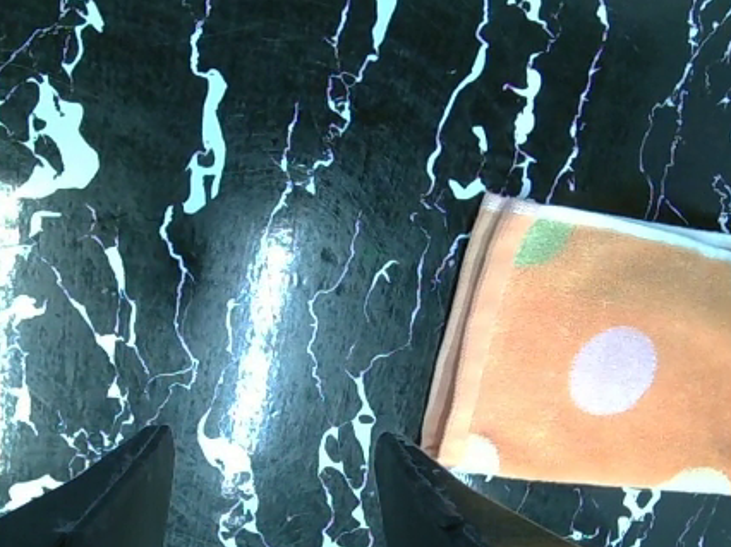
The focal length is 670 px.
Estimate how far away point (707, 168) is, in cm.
29.6
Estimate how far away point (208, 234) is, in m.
0.261
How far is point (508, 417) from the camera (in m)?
0.302
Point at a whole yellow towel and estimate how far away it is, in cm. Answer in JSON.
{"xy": [620, 352], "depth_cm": 30.5}
